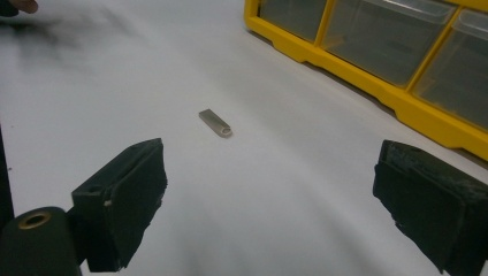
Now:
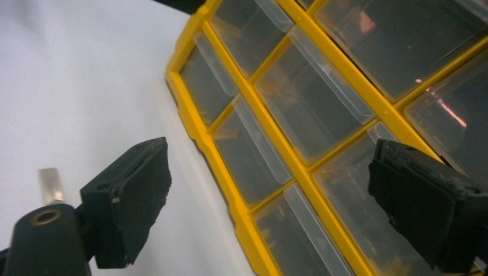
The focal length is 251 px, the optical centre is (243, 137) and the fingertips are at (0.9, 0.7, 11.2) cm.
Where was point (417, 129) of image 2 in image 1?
out of view
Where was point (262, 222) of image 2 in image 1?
[430, 93]
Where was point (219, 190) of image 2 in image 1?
[355, 92]
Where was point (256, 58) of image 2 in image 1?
out of view
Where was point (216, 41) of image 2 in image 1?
out of view
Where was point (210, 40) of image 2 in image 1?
out of view
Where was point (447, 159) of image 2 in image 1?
out of view
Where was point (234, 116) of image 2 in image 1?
[334, 17]
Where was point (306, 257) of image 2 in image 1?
out of view
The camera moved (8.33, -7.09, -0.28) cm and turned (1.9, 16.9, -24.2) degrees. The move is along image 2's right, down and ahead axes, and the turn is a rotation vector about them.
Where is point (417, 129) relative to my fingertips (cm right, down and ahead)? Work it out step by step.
Same point in image 1: out of view, so can't triangulate
Depth by eye ≈ 18.8 cm
Right of the camera = (x − centre x) × depth ÷ focal length = (417 − 243) × 18.8 ÷ 251 = 13.0 cm
Down from the camera = (y − centre y) × depth ÷ focal length = (129 − 137) × 18.8 ÷ 251 = -0.6 cm
From the fingertips = (right, down, depth) − fingertips = (13.0, -0.6, 18.8) − (0.9, 0.7, 11.2) = (12.1, -1.3, 7.6) cm
Between the fingers? no
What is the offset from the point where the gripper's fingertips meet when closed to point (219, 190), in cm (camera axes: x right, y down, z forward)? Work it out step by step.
Same point in image 1: (355, 92)
Lens distortion: small
Corrected for the turn = (355, 92) rotated by (-1.9, -16.9, 24.2) degrees = (282, 135)
Shift in x = 282 − 219 = 63 px
Pixels from centre = 282 − 243 = 39 px
Depth = (focal length × move right − pixels from centre × move ahead) ÷ shift = (251 × 8.33 − 39 × (-0.28)) ÷ 63 = (2090.83 − (-10.92)) ÷ 63 = 2101.75 ÷ 63 = 33.4 cm
Right of the camera = (x − centre x) × depth ÷ focal length = (219 − 243) × 33.4 ÷ 251 = -3.2 cm
Down from the camera = (y − centre y) × depth ÷ focal length = (190 − 137) × 33.4 ÷ 251 = 7.1 cm
From the fingertips = (right, down, depth) − fingertips = (-3.2, 7.1, 33.4) − (0.9, 0.7, 11.2) = (-4.1, 6.4, 22.2) cm
Between the fingers? no
